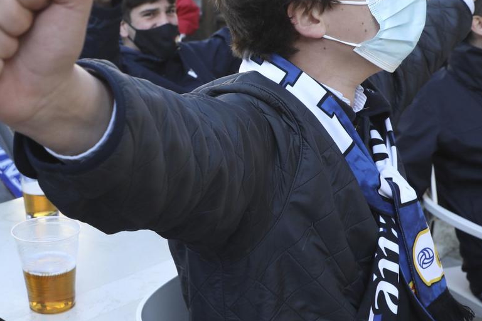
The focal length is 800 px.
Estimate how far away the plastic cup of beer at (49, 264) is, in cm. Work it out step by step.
Endpoints: (46, 216), (46, 313)
Physical span ≈ 22.4 cm
Span in pixels = 313 - 216 = 97 px
Depth = focal length · physical span / span in pixels = 800 · 22.4 / 97 = 184.7 cm
